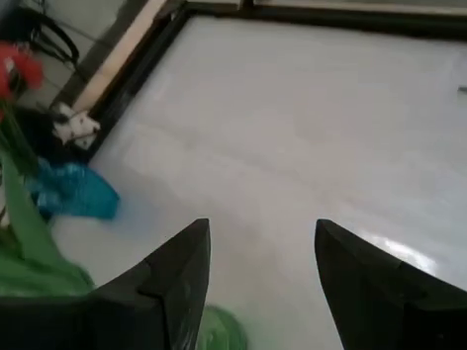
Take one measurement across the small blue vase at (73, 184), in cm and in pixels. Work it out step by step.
Physical size ≈ 7.2 cm
Edge pixels: (70, 214), (76, 163)
Apparent size = sqrt((76 - 70)^2 + (214 - 163)^2) = 51 px
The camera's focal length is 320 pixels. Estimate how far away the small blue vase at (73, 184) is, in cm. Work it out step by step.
Depth = focal length * physical size / apparent size = 320 * 7.2 / 51 = 45.2 cm
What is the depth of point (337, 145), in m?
0.374
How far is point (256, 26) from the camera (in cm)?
53.2
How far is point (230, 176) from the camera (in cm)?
42.8
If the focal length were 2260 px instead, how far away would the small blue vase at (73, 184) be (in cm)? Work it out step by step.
Depth = focal length * physical size / apparent size = 2260 * 7.2 / 51 = 319.1 cm
